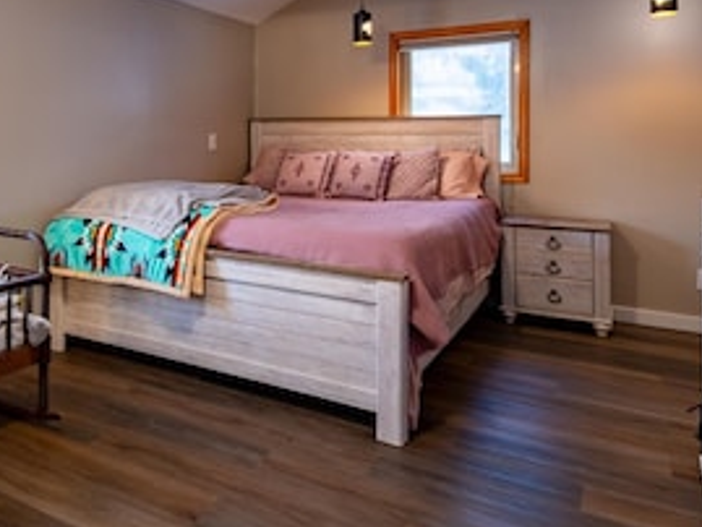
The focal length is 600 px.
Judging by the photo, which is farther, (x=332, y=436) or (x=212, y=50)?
(x=212, y=50)

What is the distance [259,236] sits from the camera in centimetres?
270

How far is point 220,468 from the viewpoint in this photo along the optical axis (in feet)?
7.32

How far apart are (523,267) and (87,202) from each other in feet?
8.80

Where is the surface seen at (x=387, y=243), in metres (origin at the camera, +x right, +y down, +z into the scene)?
(0.12, -0.11, 2.52)

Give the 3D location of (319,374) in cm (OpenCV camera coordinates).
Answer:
(-17, 44, 263)

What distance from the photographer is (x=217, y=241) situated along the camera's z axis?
9.07 feet

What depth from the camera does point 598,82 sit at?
3928 millimetres

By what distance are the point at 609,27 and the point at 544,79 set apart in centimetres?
47

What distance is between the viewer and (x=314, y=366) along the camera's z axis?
104 inches

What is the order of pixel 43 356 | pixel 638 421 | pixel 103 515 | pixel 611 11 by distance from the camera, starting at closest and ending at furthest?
pixel 103 515, pixel 43 356, pixel 638 421, pixel 611 11

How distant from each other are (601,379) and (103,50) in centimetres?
326

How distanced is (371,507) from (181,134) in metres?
2.95

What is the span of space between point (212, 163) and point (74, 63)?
1527mm

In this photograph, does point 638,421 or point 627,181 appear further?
point 627,181

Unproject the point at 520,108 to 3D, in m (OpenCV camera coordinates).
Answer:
(1.09, -1.09, 4.13)

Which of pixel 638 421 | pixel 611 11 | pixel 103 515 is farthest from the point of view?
pixel 611 11

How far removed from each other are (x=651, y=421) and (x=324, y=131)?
2821 mm

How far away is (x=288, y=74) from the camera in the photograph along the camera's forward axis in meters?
4.75

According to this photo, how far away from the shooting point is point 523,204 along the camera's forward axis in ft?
14.0

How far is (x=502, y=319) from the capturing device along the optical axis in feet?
13.6

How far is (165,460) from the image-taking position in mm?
2245

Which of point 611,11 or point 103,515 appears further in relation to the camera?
point 611,11
